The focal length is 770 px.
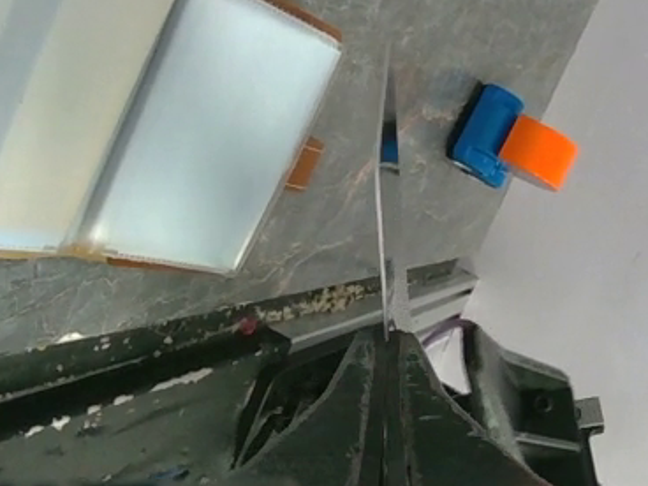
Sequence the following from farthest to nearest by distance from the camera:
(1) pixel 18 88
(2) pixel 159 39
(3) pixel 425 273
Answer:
(3) pixel 425 273 → (2) pixel 159 39 → (1) pixel 18 88

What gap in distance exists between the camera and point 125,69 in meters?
0.224

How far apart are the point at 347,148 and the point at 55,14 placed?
213 millimetres

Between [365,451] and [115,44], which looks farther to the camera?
[115,44]

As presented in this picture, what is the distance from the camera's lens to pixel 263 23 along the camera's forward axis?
0.247 meters

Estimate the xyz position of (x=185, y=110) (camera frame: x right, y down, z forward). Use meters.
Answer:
(-0.043, -0.042, 0.248)

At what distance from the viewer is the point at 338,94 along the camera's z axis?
0.357 m

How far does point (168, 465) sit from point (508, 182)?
44.4cm

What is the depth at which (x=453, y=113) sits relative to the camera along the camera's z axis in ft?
1.622

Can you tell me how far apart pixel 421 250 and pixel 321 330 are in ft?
0.430

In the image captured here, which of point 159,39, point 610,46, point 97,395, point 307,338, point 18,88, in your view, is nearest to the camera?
point 18,88

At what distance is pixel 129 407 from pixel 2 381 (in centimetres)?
6.8

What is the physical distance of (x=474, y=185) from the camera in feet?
2.016

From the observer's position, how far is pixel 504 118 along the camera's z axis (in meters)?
0.493

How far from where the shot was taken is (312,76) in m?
0.262

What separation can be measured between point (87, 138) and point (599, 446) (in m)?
0.647

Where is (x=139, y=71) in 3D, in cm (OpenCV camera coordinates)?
(-5.3, -5.0, 22.8)

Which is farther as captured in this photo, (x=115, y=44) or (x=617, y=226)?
(x=617, y=226)

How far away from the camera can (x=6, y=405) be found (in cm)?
28.3

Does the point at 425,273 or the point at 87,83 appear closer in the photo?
the point at 87,83

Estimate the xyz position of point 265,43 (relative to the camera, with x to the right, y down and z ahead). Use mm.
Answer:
(-18, -64, 250)

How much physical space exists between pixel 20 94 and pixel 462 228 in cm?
48.3

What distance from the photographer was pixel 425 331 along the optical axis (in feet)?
2.242
